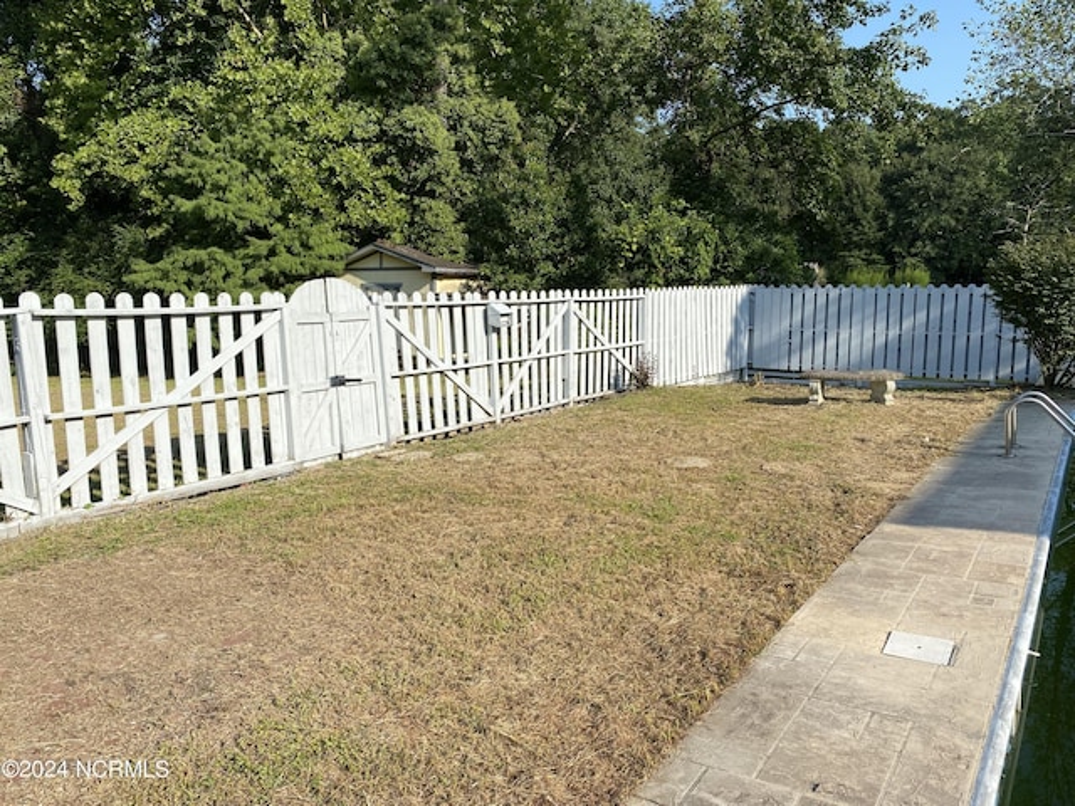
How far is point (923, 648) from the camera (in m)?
3.781
